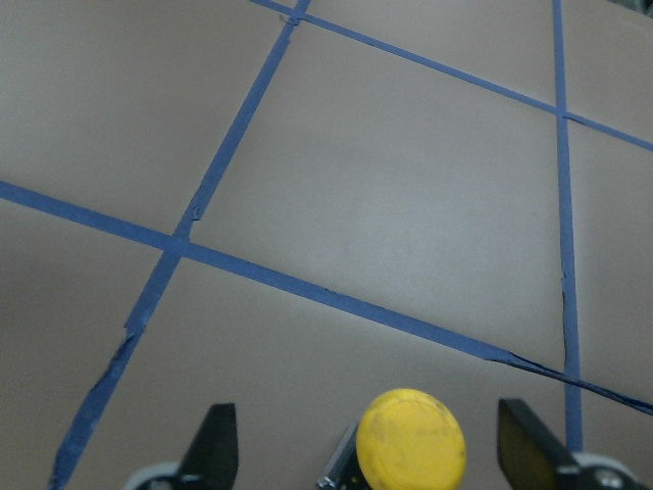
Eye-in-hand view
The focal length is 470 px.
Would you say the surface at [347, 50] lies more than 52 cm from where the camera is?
no
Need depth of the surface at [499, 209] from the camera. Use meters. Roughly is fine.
0.33
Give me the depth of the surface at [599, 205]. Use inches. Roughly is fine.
14
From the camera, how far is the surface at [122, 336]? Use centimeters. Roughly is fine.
23
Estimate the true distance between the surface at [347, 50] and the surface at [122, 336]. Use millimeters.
272
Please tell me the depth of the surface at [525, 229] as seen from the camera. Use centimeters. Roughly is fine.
32
